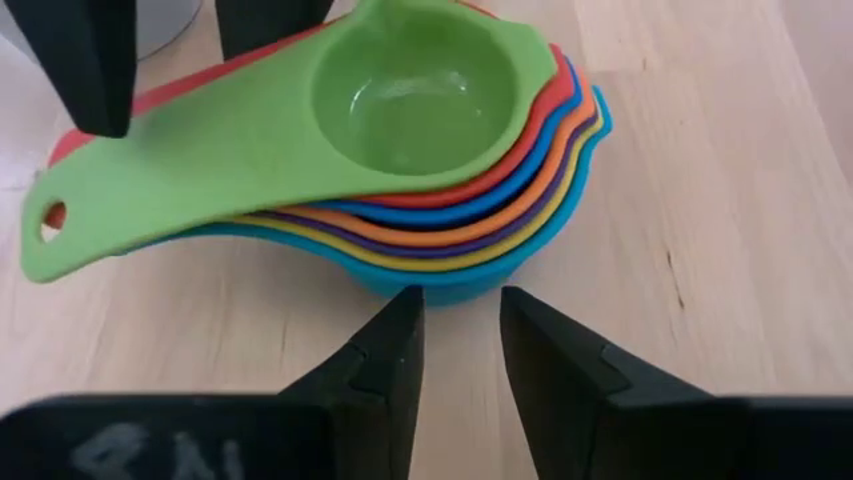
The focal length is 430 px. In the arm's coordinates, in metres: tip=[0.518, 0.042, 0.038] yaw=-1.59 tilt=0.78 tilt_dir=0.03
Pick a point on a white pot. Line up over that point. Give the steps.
White pot: pixel (161, 22)
Going straight down, the gripper lands at: (463, 343)
Offset right in the image ≈ -0.132 m
Offset up in the image ≈ 0.139 m
Image right, in the arm's axes = (cos(yaw), sin(yaw)) = (cos(-1.59), sin(-1.59)) = (-0.019, -1.000)
Image up, in the arm's axes = (-sin(yaw), cos(yaw)) = (1.000, -0.019)
Move = offset right · image right + offset up · image up = -0.132 · (-0.019, -1.000) + 0.139 · (1.000, -0.019) = (0.142, 0.129) m
Goal = tip + move = (0.518, 0.042) + (0.142, 0.129) = (0.660, 0.171) m
Distance to move = √(0.142² + 0.129²) = 0.192 m
Already lined up (within 0.02 m)? 0.192 ≥ 0.02, so no
